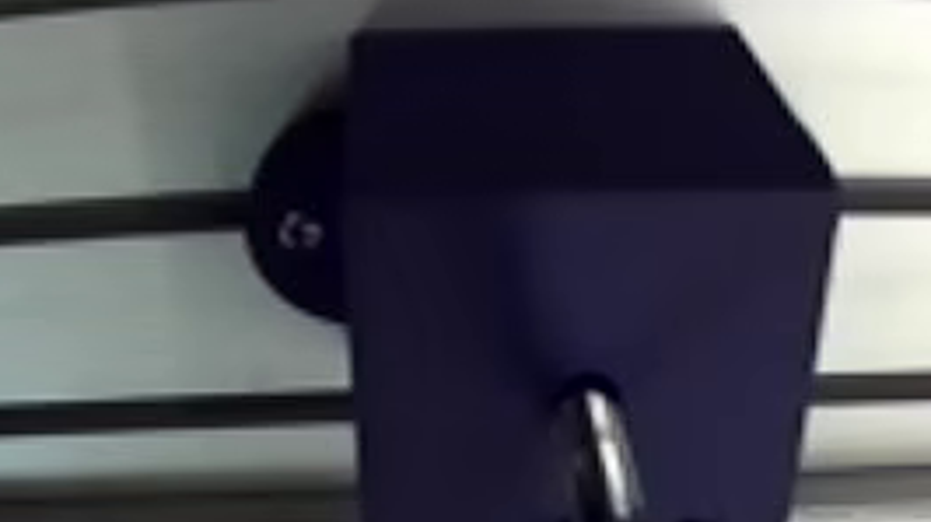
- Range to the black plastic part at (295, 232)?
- roughly 25.9cm
